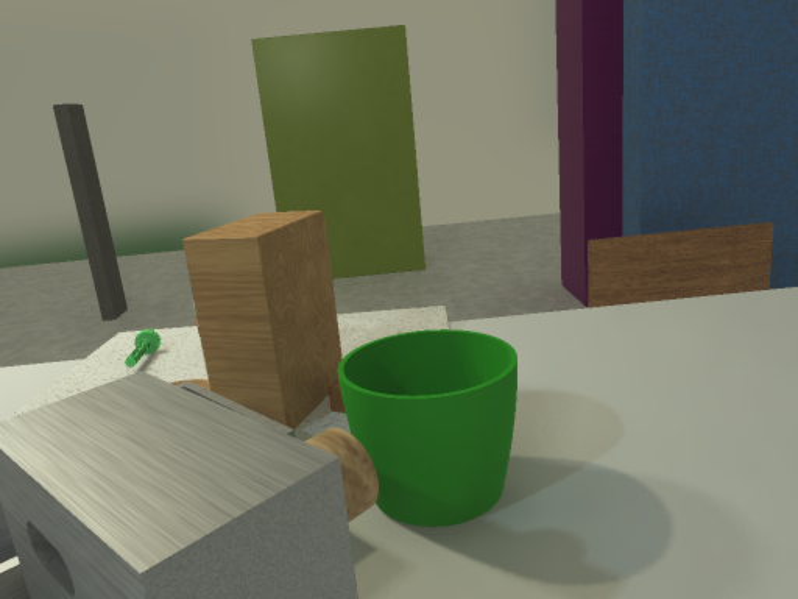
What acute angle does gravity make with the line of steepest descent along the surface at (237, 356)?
0 deg

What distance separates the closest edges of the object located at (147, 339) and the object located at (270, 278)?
0.175 meters

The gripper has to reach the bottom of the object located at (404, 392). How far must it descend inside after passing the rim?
0.088 meters

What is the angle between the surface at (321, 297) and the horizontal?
90 deg

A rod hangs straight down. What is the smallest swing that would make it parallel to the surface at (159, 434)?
90 deg

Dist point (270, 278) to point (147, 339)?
0.331 meters

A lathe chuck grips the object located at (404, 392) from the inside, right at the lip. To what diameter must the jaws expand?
0.110 meters

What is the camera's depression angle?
16 deg

